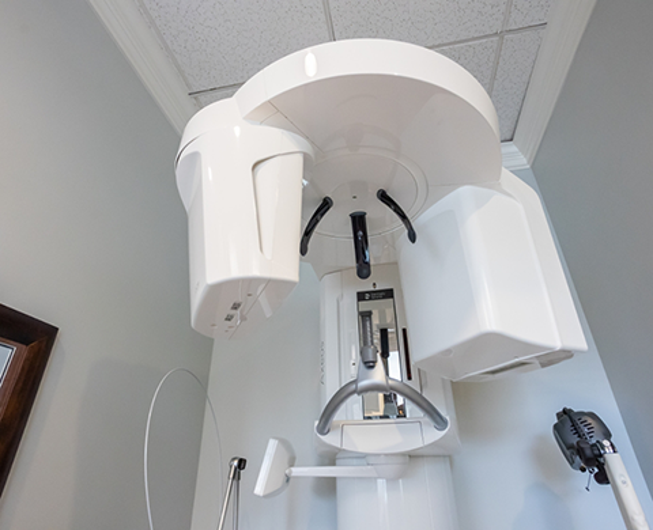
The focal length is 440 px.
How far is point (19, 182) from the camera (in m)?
1.254
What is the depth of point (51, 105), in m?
1.415
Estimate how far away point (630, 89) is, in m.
1.459
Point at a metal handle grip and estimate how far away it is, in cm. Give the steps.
Position in the image: (381, 389)
Opposite edges: (327, 404), (445, 416)
Span in pixels = √((445 - 327)² + (416 - 404)²) = 119 px
Physical span ≈ 35.0 cm
Depth = focal length × physical span / span in pixels = 440 × 35.0 / 119 = 129.4 cm
